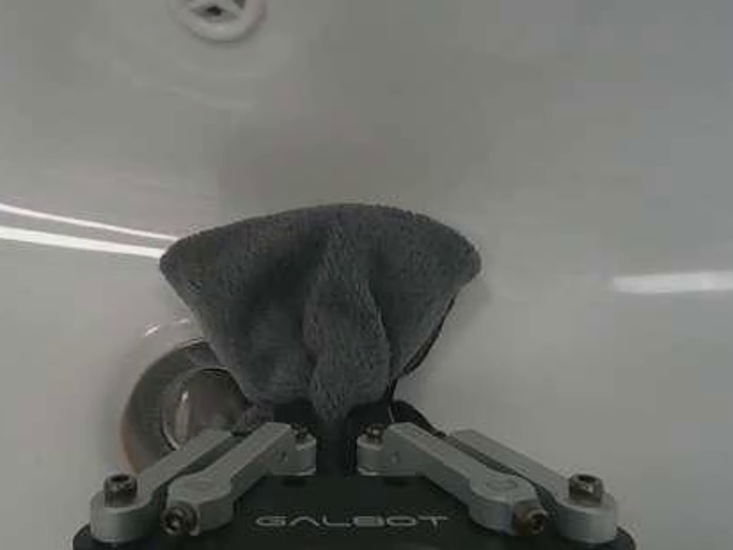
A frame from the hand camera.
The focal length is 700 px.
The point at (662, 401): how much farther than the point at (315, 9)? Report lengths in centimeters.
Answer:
3.2 cm
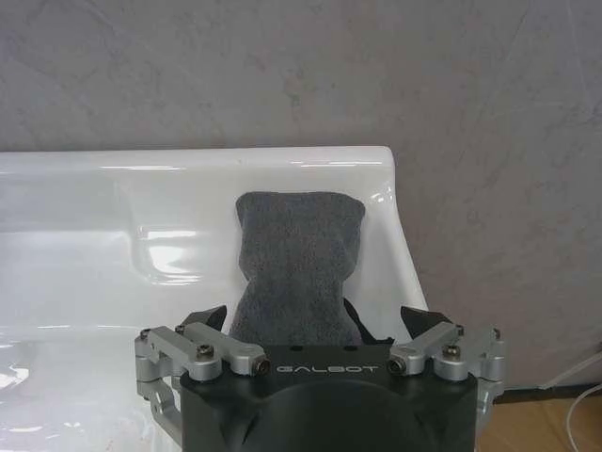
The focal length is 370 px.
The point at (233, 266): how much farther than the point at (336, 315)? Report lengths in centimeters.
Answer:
5.5 cm
